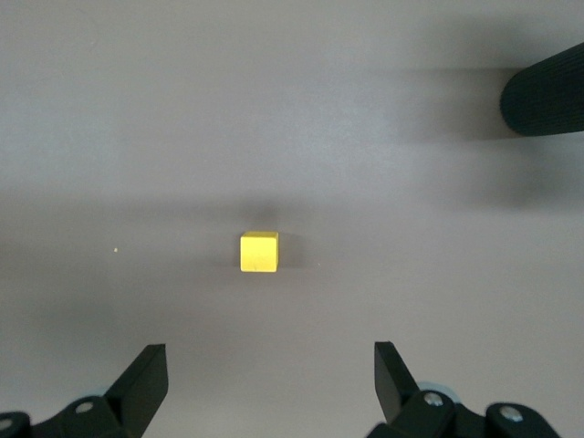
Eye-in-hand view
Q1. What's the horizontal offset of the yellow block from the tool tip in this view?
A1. Left by 3.5 centimeters.

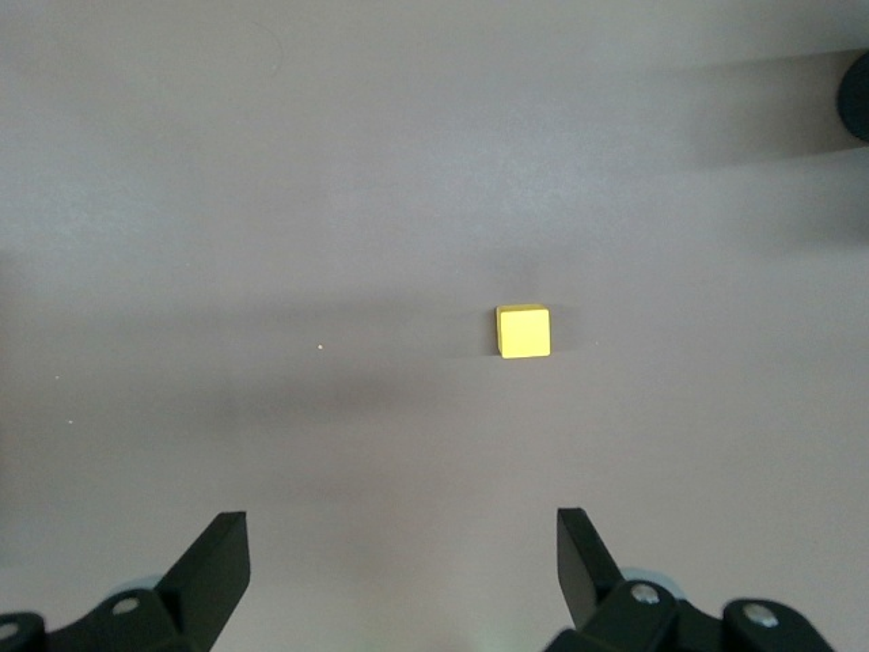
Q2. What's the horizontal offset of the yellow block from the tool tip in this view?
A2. Right by 10.2 centimeters.

